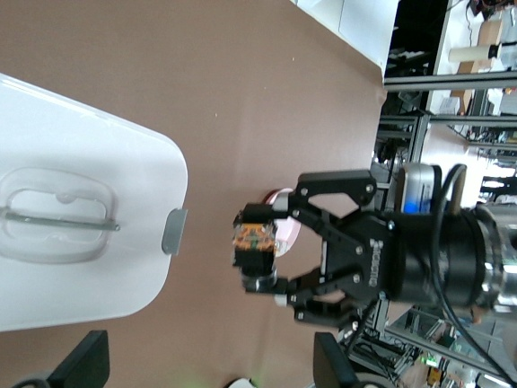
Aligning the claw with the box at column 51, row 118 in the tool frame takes 0.164 meters left and 0.144 meters up.
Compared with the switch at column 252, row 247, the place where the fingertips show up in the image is lower.
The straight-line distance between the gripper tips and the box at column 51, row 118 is 0.284 meters.
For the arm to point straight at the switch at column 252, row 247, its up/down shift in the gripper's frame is 0.029 meters up.
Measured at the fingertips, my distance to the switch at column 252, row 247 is 0.130 meters.
